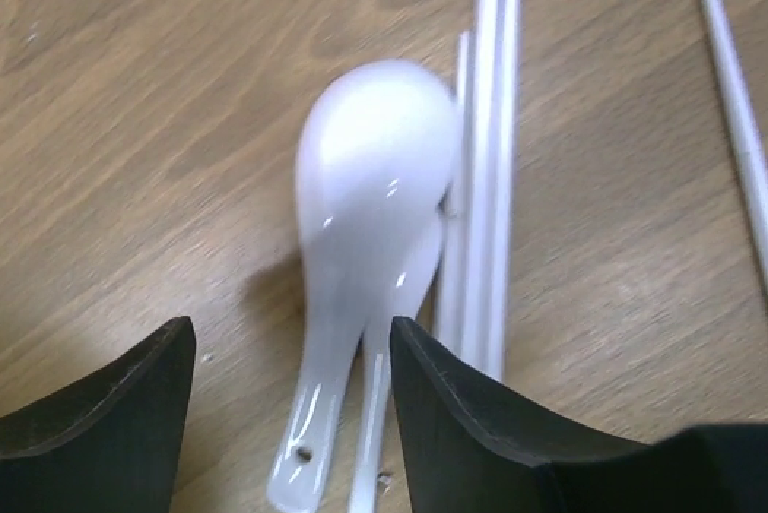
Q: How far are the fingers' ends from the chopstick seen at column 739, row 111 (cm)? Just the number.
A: 13.1
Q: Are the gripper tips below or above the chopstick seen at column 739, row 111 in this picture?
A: below
